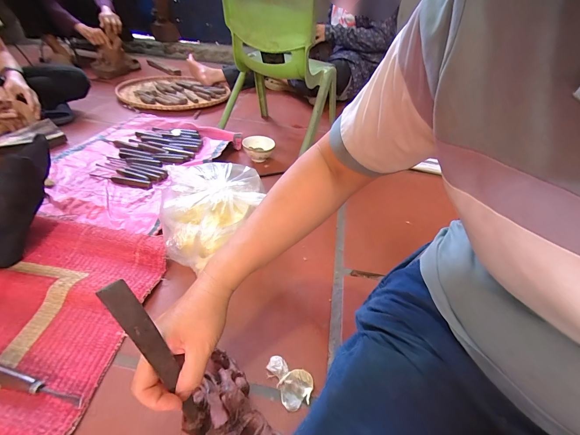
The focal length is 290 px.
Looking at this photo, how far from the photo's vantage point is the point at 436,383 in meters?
0.278

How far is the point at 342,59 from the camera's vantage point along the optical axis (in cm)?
129.5

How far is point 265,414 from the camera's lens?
1.364ft

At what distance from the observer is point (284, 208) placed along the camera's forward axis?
0.331 m

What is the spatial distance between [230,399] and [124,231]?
48.3 centimetres

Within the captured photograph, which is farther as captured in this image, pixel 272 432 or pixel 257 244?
pixel 257 244

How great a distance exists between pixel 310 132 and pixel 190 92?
748 millimetres

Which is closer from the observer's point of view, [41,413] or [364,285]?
[41,413]

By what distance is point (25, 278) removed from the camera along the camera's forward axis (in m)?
0.518

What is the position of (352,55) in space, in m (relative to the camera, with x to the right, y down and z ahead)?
(0.282, -0.729, 1.302)

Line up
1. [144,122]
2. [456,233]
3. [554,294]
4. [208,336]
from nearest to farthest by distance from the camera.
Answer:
[554,294] < [208,336] < [456,233] < [144,122]

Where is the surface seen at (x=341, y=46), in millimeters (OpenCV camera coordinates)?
(231, -772, 1305)

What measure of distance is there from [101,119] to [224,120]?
482mm

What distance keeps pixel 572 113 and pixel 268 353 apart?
46.9 centimetres

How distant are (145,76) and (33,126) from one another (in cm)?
75.8

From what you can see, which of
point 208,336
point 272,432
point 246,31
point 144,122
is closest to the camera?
point 272,432

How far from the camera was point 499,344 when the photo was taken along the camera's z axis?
25.9cm

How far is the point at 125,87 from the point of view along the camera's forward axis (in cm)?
129.9

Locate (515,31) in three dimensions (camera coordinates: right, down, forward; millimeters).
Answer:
(133, -110, 170)

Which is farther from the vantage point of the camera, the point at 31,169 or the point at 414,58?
the point at 31,169

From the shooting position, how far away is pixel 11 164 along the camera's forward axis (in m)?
0.495

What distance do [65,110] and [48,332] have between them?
888 millimetres

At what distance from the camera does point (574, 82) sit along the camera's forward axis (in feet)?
0.527
